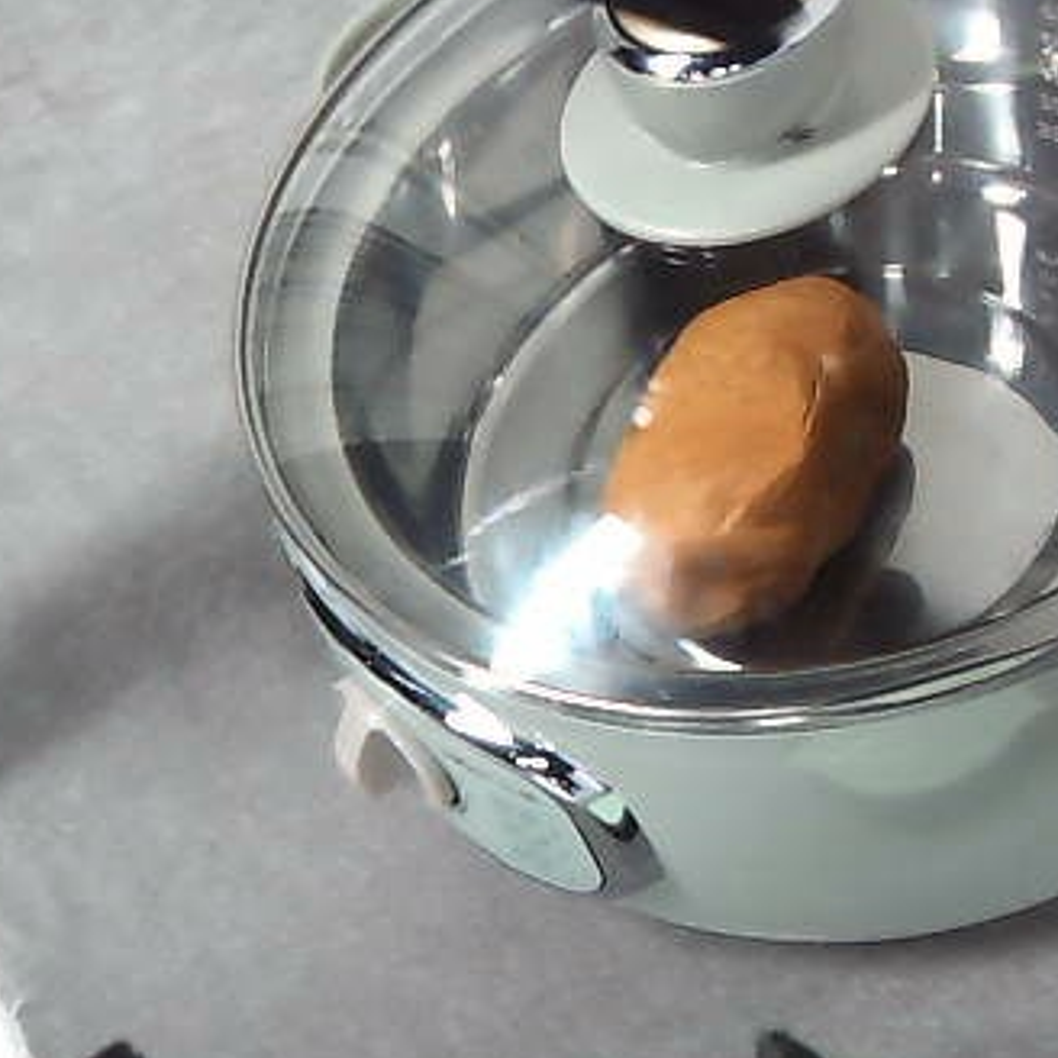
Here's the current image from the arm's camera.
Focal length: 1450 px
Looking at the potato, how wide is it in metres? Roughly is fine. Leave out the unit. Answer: 0.06
